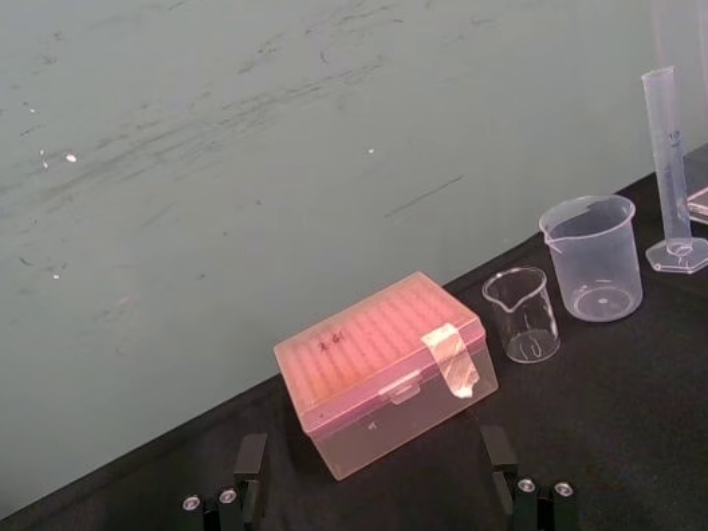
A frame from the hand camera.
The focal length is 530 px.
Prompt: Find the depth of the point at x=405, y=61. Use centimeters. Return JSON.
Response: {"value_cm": 63.4}

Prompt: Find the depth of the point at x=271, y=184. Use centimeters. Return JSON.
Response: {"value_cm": 64.0}

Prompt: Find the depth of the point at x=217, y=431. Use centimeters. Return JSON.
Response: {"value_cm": 44.8}

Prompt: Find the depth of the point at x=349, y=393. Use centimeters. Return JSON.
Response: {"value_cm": 31.5}

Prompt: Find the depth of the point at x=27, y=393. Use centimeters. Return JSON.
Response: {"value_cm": 65.1}

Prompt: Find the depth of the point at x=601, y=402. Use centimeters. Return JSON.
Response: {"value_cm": 28.5}

